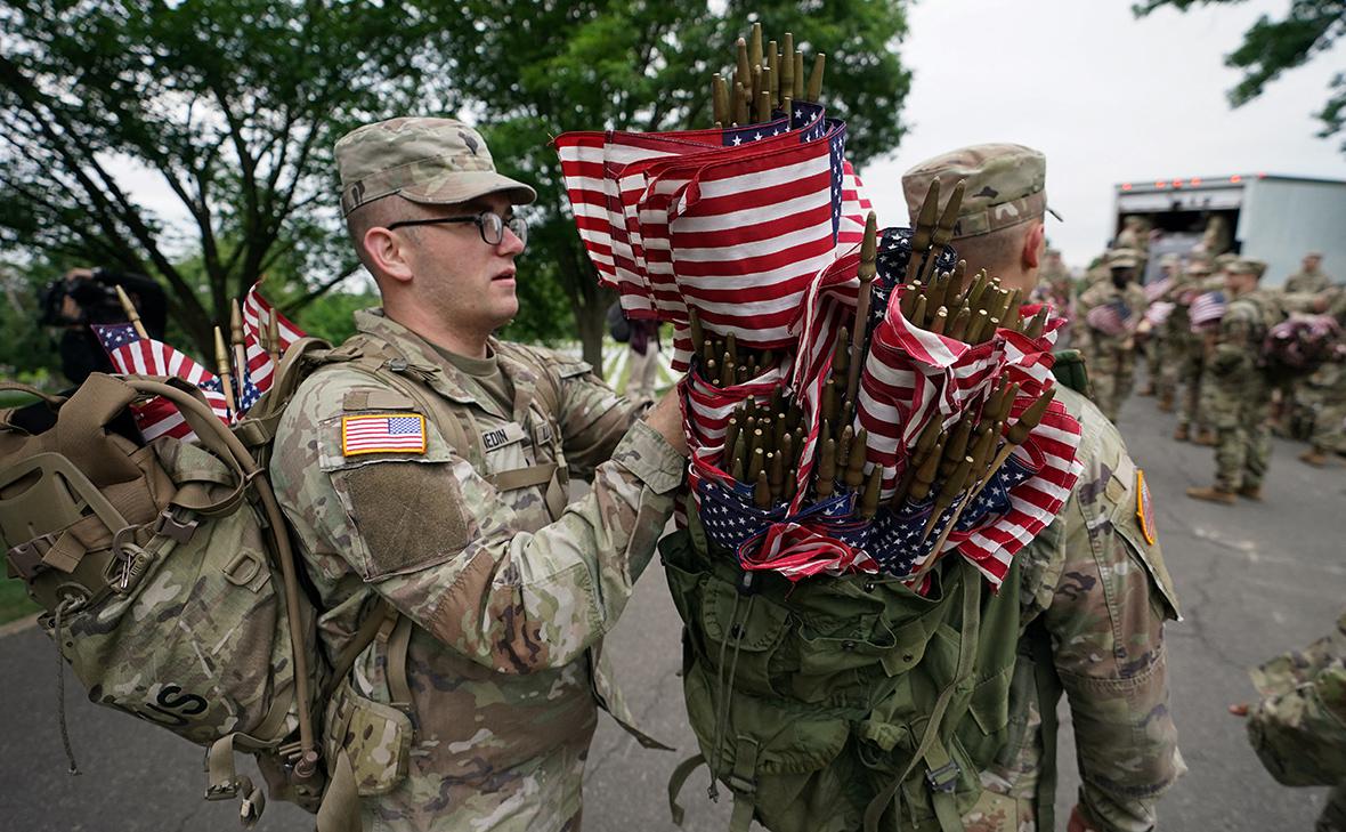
Is the wooden flag stick at (x=224, y=370) or the flag bundle strapped to backpack at (x=825, y=342) the nearer one?
The flag bundle strapped to backpack
camera to the utility pouch on pack at (x=369, y=741) longer than camera to the spot at (x=11, y=517)? Write 1 for yes and 0 for no.
1
The camouflage patrol cap at (x=420, y=164) closer than 30 in to the lens? Write 1 for yes and 0 for no.
0
More than 100 in between the camera and the spot at (x=452, y=528)? Write 1 for yes and 0 for no.
0
What is the true 3D distance from the camouflage patrol cap at (x=420, y=164) to the utility pouch on pack at (x=369, y=741)? In inches, please.
About 31.5 in
Find the depth of the spot at (x=822, y=426). In inches, please.
About 35.8 in
